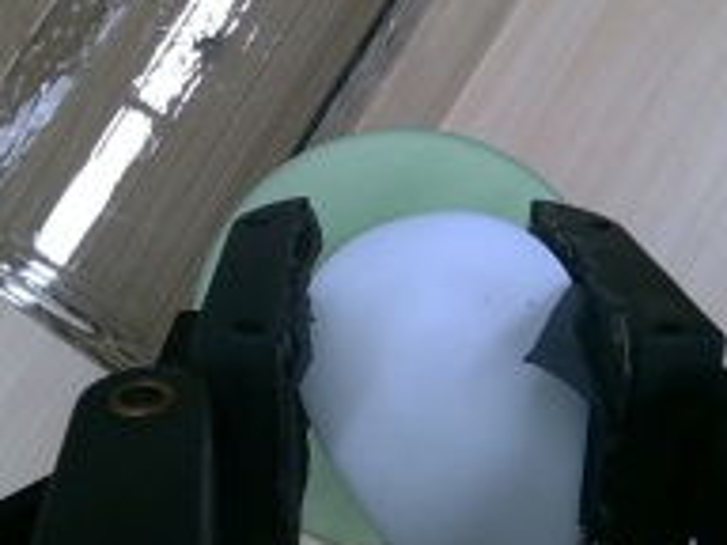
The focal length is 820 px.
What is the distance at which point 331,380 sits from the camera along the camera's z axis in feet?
0.315

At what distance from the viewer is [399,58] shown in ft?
1.206

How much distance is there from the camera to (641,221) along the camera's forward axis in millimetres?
364

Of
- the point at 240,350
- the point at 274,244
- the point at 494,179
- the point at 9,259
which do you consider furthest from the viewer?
the point at 9,259

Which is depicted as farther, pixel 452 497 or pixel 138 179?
pixel 138 179

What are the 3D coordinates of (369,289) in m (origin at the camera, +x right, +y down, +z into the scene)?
(0.001, 0.002, 0.101)

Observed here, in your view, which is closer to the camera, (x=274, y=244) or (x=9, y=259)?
(x=274, y=244)

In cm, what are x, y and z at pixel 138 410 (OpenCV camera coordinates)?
(-2.0, 1.2, 7.1)

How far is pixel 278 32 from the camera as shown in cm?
37.1

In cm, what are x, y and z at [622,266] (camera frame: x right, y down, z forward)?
(2.9, -0.1, 9.2)

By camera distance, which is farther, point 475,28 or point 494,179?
point 475,28

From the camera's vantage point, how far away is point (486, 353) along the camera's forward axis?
92 mm

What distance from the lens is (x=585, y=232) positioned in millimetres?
108

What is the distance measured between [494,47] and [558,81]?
0.033 meters

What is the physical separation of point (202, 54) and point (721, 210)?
0.243 metres

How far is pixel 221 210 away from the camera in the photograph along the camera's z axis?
368mm

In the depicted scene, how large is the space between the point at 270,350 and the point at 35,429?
32.4 cm

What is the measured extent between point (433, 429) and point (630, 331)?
0.079 ft

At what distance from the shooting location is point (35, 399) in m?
0.366

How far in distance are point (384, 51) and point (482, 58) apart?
0.191 feet

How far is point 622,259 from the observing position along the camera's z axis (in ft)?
0.311

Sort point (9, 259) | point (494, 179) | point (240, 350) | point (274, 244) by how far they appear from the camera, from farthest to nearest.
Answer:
point (9, 259) > point (494, 179) > point (274, 244) > point (240, 350)

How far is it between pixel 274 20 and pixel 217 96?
44mm
